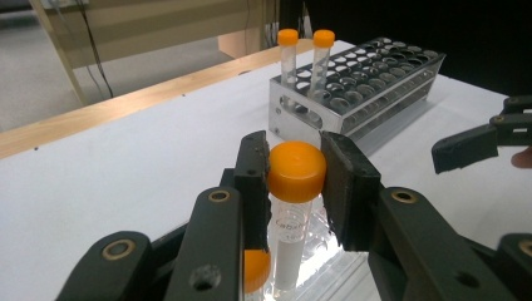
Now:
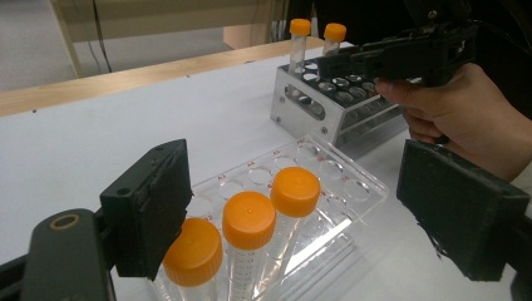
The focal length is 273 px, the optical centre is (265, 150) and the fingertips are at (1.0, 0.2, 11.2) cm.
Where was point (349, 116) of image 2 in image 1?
[347, 121]
